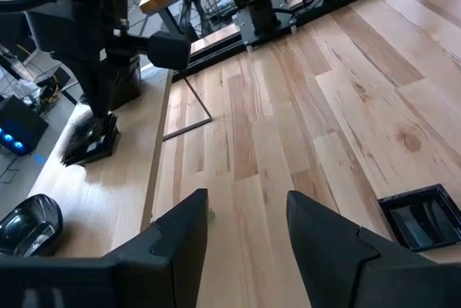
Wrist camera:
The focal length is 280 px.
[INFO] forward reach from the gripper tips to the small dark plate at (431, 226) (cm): 14
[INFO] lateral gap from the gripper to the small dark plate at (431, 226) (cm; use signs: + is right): +20
